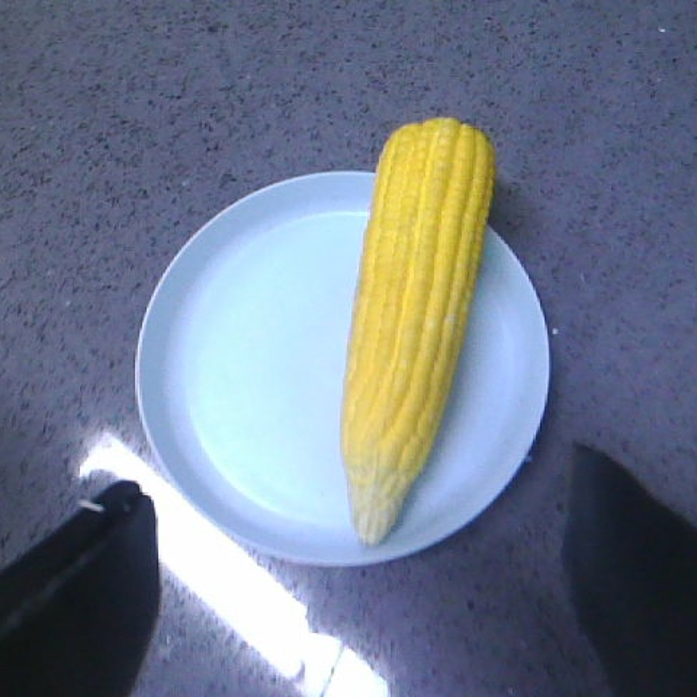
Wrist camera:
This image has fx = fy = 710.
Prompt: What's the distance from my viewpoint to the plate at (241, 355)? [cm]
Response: 34.0

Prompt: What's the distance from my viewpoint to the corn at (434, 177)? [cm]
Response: 29.0

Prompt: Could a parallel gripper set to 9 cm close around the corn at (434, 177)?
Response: yes

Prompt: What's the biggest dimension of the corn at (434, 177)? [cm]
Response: 17.9

